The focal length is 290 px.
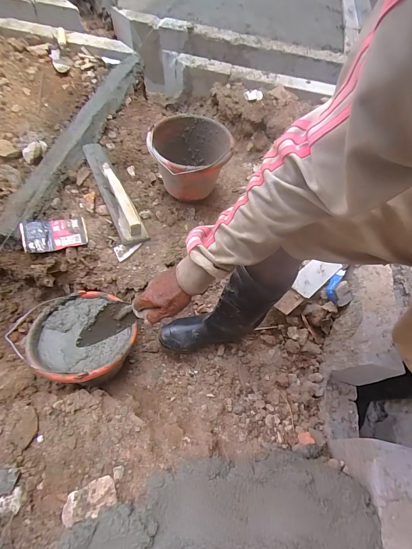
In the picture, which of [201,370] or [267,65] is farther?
[267,65]

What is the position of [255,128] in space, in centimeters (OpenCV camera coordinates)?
(21.3, -62.7, 125.2)

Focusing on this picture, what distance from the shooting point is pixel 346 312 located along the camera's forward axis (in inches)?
31.75

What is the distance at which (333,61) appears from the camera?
1.497 metres

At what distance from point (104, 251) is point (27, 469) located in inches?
20.74

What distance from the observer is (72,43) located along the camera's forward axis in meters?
1.323

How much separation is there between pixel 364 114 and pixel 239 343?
743mm

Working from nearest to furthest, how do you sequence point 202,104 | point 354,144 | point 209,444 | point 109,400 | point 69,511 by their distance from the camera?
point 354,144 → point 69,511 → point 209,444 → point 109,400 → point 202,104

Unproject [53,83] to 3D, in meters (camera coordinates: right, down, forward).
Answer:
(-0.622, -0.780, 1.188)

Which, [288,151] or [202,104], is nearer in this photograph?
[288,151]

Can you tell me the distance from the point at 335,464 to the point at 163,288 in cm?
55.6

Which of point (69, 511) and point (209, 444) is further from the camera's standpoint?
point (209, 444)

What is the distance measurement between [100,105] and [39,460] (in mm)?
1115

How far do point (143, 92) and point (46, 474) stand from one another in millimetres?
1371

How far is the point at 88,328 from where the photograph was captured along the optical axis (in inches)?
21.73

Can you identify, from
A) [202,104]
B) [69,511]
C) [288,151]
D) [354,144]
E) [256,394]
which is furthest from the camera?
[202,104]

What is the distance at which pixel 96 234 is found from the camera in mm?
856

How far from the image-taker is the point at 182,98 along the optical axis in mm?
1415

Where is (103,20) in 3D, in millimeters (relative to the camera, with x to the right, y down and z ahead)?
(-608, -1512, 1730)

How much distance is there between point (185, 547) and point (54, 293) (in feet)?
2.269

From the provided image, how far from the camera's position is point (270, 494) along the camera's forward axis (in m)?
0.550

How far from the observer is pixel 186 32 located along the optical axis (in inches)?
59.53

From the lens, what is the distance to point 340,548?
0.513 metres
